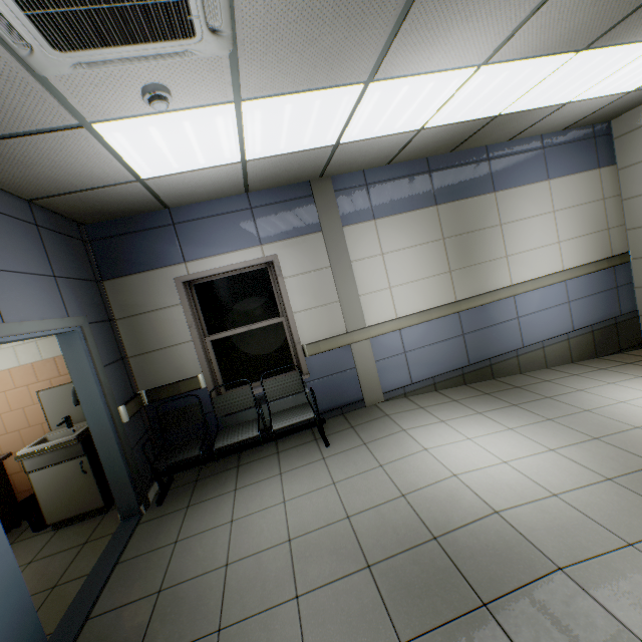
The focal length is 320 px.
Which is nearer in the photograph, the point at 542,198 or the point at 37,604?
the point at 37,604

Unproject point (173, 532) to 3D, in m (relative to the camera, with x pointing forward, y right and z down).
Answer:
(3.02, -1.39, 1.99)

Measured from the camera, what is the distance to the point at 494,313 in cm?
507

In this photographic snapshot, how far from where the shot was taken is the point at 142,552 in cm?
286

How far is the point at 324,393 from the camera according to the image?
15.1 feet

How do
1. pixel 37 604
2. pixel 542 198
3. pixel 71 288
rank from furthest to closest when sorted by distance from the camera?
1. pixel 542 198
2. pixel 71 288
3. pixel 37 604

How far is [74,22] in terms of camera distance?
1.36 meters

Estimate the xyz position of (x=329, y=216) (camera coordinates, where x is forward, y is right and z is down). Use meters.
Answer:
(4.43, 0.12, -1.45)

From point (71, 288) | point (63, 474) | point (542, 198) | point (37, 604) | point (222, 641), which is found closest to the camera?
point (222, 641)

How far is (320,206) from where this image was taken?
4402mm

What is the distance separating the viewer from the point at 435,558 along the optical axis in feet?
6.86

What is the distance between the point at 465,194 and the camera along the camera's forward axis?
4.84 m

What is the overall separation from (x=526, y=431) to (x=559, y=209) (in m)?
3.86

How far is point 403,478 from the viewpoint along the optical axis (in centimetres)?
294

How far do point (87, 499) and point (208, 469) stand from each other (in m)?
1.27

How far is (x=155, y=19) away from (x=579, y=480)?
3974mm

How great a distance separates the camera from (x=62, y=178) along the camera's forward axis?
2684 mm

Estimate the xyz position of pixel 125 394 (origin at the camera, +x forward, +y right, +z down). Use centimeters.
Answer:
(379, -230, 87)

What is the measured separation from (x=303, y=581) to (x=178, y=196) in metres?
3.88

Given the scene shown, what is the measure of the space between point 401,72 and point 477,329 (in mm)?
3779

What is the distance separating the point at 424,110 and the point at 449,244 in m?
2.13

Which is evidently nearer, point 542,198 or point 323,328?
point 323,328

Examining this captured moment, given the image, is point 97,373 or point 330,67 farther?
point 97,373
